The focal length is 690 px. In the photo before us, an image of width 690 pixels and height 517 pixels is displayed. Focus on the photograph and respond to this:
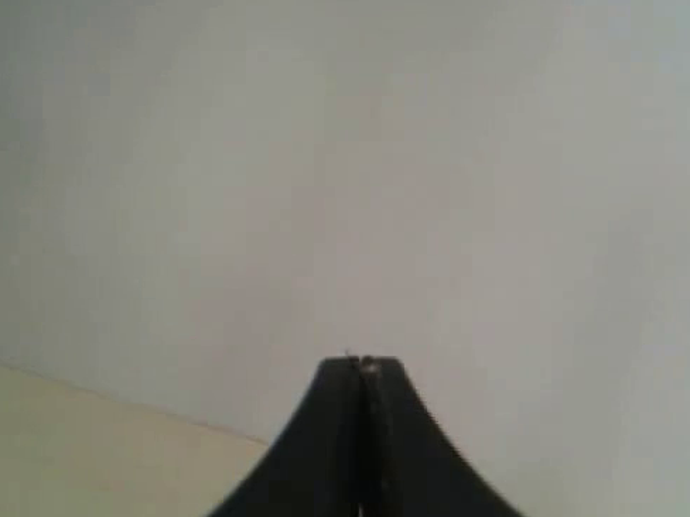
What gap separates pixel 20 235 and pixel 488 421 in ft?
1.68

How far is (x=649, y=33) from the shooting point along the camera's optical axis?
62.3 centimetres

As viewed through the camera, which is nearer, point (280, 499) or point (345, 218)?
point (280, 499)

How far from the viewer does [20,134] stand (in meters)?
0.64

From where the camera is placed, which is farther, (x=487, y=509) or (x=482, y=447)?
(x=482, y=447)

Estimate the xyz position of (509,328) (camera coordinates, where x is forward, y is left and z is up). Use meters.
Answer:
(0.724, -0.171, -0.072)

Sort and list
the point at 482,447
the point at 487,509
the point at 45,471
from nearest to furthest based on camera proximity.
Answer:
1. the point at 487,509
2. the point at 45,471
3. the point at 482,447

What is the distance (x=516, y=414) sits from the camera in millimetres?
760

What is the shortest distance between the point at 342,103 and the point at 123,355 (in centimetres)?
33.8

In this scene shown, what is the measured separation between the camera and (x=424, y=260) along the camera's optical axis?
0.70 m

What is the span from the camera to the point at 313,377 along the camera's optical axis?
2.417 ft

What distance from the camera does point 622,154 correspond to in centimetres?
66.1

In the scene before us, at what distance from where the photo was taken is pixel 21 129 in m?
0.64

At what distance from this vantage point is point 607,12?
61.6cm

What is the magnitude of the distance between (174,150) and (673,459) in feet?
2.07

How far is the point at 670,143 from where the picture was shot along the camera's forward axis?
0.66 meters

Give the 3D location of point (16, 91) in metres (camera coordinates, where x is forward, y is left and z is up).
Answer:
(0.628, 0.294, 0.151)

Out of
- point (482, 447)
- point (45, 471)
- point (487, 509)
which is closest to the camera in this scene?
point (487, 509)

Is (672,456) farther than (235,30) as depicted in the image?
Yes

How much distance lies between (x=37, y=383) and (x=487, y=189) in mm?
485

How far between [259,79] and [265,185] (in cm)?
10.0

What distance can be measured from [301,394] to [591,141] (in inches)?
15.31

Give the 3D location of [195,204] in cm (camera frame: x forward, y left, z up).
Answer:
(67.0, 14.3, 5.3)
